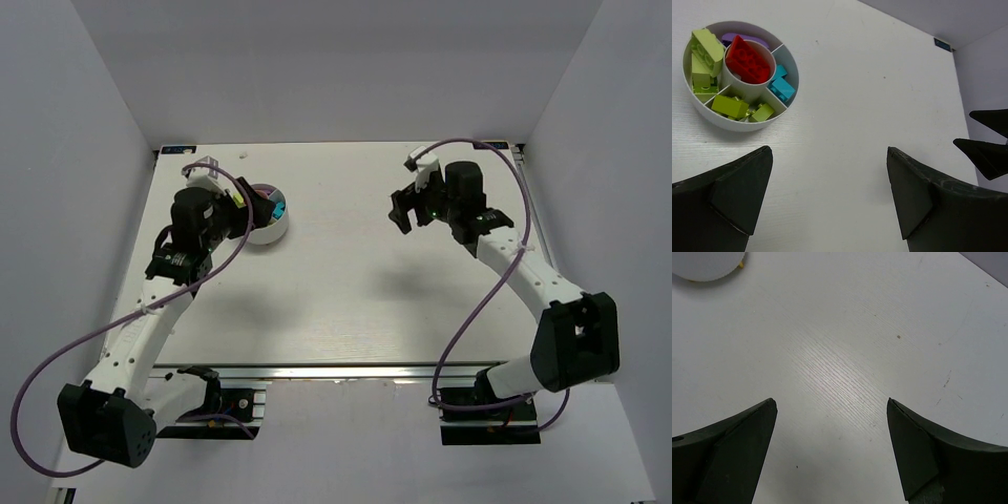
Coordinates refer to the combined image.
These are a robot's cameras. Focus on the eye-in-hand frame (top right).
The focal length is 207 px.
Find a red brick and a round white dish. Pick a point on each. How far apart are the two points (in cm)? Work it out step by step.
Red brick: pixel (745, 59), depth ≈ 25.1 cm
Round white dish: pixel (724, 122), depth ≈ 26.5 cm
Gap in the image plane ≈ 8.4 cm
Depth gap = 26.5 - 25.1 = 1.4 cm
Straight-line distance = sqrt(gap in the image plane^2 + depth gap^2) = sqrt(8.4^2 + 1.4^2) = 8.5 cm
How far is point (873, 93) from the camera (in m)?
0.526
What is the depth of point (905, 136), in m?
0.554
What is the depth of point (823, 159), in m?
0.415
